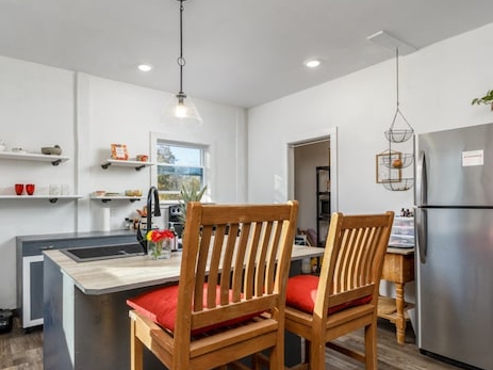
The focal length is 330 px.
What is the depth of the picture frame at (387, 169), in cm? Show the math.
Opposite edges: (388, 150), (388, 183)
Physical span ~ 33.6 cm
Span in the image = 183 - 150 = 33 px
Depth = focal length * physical span / span in the image = 330 * 33.6 / 33 = 336.0 cm
